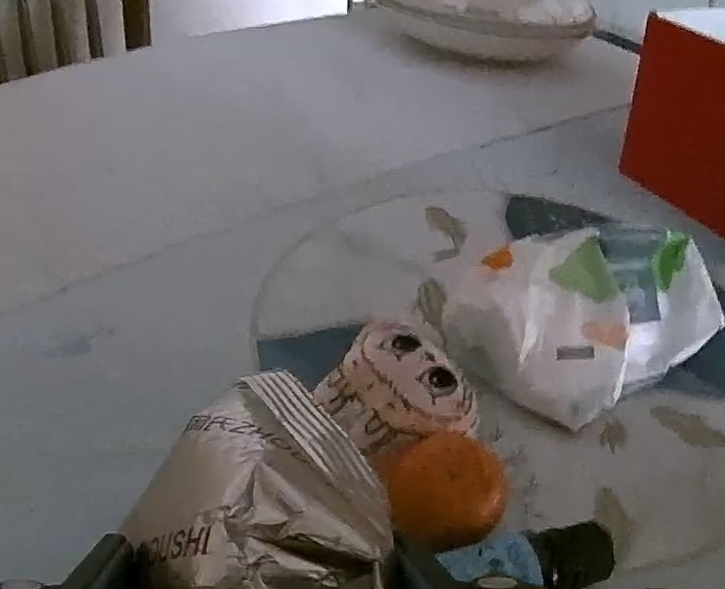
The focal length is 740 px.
farther item, the point at (264,253) vs the point at (675,577) = the point at (264,253)
the point at (433,99) distance to camera = 20.9 inches
measured depth of the point at (543,32) = 22.2 inches
less depth (the point at (88,34) vs the point at (618,136)) = the point at (618,136)
distance from camera to the point at (629,174) = 18.0 inches
